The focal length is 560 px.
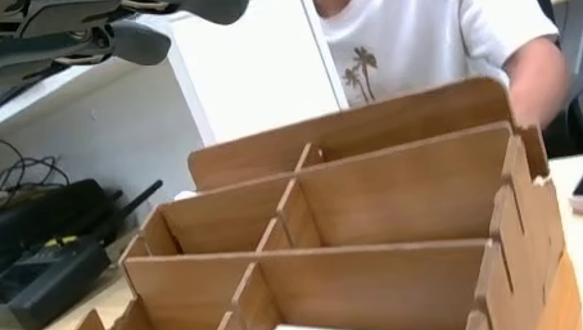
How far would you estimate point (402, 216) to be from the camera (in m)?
0.25

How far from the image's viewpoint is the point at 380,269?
20.8 centimetres

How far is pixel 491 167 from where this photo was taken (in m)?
0.23

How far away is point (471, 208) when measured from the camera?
23.6 centimetres

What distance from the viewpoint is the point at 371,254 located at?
0.683 ft

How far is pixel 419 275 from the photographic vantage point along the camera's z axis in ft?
0.66
